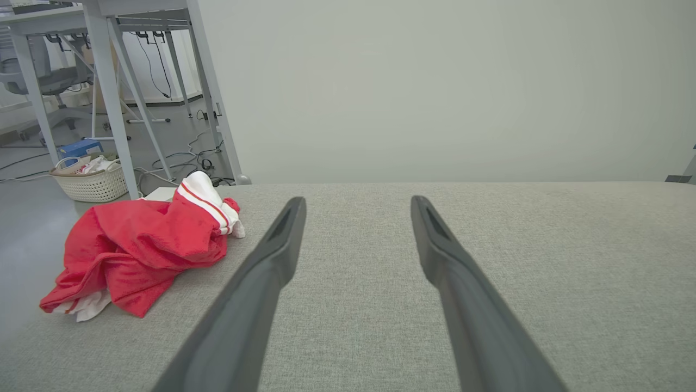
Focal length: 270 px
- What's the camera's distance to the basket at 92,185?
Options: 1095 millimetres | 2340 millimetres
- 1095 millimetres
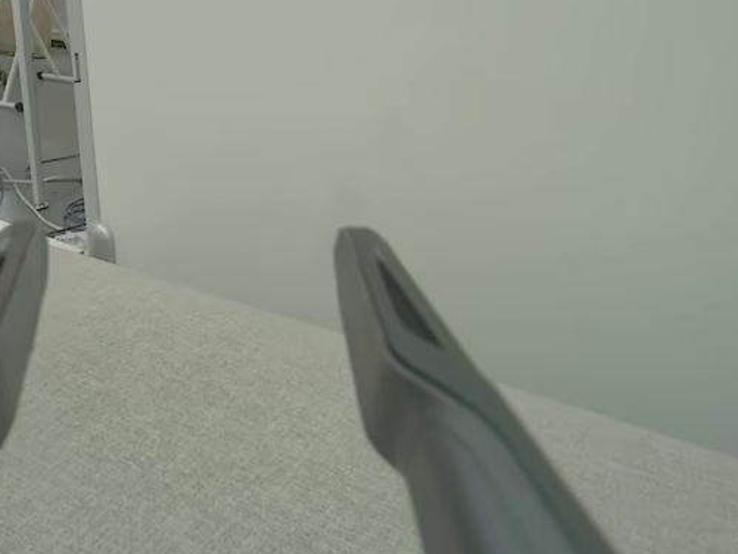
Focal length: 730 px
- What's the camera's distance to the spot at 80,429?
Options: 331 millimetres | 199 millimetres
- 331 millimetres
